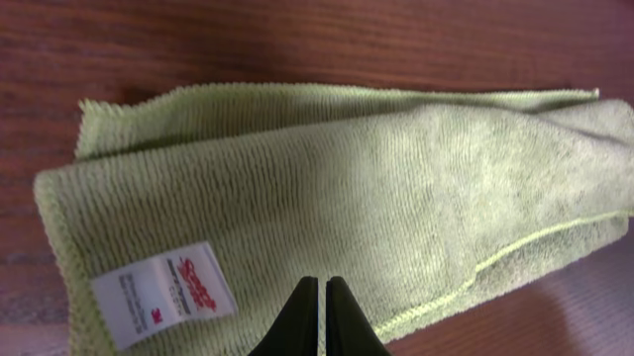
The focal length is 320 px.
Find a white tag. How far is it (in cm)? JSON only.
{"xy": [168, 290], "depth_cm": 9.2}
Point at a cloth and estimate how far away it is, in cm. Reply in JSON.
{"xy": [434, 196], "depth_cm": 14.1}
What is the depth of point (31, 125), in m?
0.103
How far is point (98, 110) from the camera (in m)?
0.091
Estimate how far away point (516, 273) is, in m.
0.168
